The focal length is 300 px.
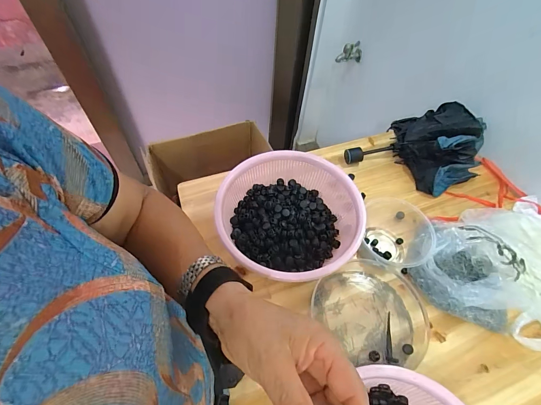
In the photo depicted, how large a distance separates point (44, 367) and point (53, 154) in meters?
0.14

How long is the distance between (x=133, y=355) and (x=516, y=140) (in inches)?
57.44

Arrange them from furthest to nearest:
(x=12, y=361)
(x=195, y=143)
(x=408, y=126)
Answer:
1. (x=195, y=143)
2. (x=408, y=126)
3. (x=12, y=361)

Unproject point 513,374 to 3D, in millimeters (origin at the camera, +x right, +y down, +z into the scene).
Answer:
(420, 298, 519)

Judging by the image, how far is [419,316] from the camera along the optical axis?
56.8cm

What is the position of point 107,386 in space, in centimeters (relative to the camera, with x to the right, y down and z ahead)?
(-9.9, 11.1, 18.2)

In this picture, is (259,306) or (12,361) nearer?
(12,361)

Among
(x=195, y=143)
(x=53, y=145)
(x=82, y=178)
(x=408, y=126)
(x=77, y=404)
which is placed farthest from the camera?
(x=195, y=143)

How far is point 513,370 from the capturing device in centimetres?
52.2

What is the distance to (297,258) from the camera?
0.58 meters

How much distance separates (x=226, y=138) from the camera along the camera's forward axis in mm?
1324

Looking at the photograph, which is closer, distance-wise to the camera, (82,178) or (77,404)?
(77,404)

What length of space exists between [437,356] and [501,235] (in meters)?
0.27

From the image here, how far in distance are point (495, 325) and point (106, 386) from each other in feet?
2.08

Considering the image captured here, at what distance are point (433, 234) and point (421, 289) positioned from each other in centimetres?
10.9

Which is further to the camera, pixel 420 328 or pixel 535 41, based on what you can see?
pixel 535 41

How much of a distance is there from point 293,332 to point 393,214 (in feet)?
1.80

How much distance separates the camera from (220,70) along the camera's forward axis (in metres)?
1.04

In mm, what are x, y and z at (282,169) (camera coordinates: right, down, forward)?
(30, -82, 744)

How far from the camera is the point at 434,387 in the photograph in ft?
1.35

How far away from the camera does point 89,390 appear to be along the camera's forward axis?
17.3cm

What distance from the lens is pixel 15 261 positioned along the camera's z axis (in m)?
0.16

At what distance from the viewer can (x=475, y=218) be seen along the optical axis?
2.166 feet
